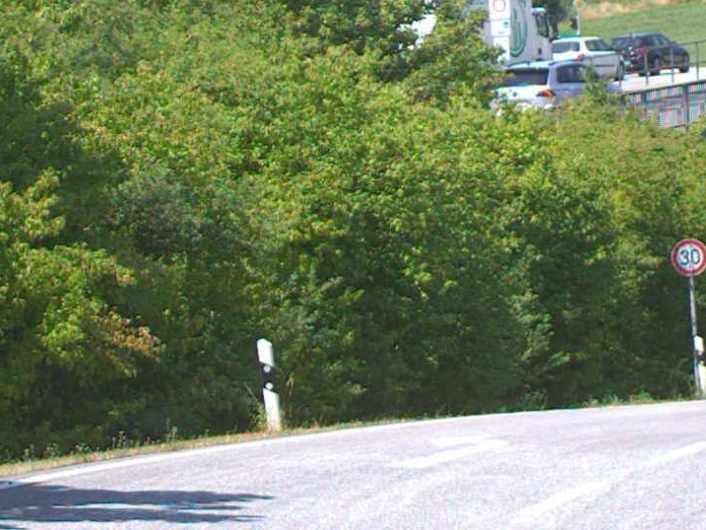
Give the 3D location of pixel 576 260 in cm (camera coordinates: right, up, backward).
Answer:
(319, 6, -4817)

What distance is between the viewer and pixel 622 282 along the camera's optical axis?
162 feet

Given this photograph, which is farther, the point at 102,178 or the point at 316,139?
the point at 316,139

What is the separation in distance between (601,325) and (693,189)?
22.9 ft

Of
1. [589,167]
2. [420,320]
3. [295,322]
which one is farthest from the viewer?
[589,167]

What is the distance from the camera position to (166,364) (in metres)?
30.6

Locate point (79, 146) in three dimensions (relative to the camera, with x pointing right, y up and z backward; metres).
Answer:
(-2.38, 1.03, -29.31)

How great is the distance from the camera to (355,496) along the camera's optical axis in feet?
64.9

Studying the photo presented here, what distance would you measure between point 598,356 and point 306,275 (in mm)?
13465

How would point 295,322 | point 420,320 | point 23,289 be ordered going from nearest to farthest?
point 23,289
point 295,322
point 420,320

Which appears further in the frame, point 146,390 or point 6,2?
point 6,2

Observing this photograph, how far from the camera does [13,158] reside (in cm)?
2880

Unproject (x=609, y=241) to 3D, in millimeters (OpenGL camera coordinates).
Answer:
(3704, 336, -48680)

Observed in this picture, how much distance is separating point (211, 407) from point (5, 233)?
4084 mm

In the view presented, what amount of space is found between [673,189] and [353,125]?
17883 mm

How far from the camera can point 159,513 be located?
59.3 ft

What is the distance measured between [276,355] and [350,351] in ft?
9.26

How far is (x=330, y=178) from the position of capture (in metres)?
35.8

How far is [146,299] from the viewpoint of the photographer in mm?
29328

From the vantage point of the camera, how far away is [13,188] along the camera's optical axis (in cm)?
2694

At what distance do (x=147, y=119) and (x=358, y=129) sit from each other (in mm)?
6628

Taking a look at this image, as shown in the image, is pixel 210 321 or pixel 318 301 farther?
pixel 318 301

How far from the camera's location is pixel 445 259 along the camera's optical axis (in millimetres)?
37498
